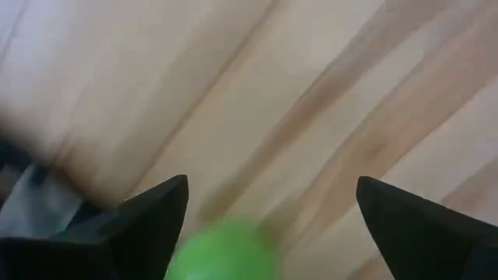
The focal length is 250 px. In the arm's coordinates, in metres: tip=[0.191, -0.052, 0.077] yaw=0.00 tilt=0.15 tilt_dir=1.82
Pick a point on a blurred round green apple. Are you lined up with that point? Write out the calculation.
Blurred round green apple: pixel (222, 250)
Spot straight below the gripper: (269, 147)
Offset right in the picture ≈ -0.033 m
Offset up in the picture ≈ -0.068 m
Picture right, in the arm's axes = (cos(yaw), sin(yaw)) = (cos(0.00), sin(0.00)) = (1.000, 0.000)
Picture up, in the arm's axes = (-sin(yaw), cos(yaw)) = (0.000, 1.000)
Move = offset right × picture right + offset up × picture up = -0.033 × (1.000, 0.000) + (-0.068) × (0.000, 1.000) = (-0.033, -0.068) m
Goal = tip + move = (0.191, -0.052) + (-0.033, -0.068) = (0.158, -0.120) m
Length of the move = √((-0.033)² + (-0.068)²) = 0.076 m
Lined up (within 0.02 m)? 0.076 ≥ 0.02, so no
